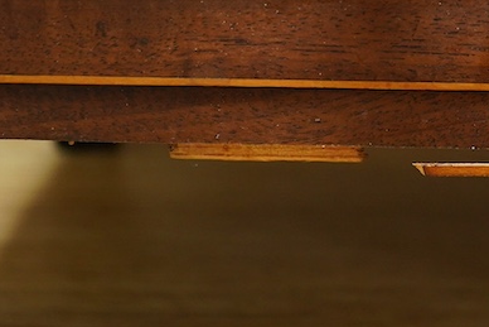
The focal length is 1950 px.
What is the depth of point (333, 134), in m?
0.345
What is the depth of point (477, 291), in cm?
44.6
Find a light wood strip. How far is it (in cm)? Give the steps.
Location: (269, 153)
Edges: (170, 150), (364, 153)
Span in the image = sqrt((364 - 170)**2 + (153 - 150)**2) = 194 px
Physical span ~ 3.5 cm
Depth = focal length * physical span / span in the image = 1950 * 3.5 / 194 = 35.2 cm
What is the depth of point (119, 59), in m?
0.338
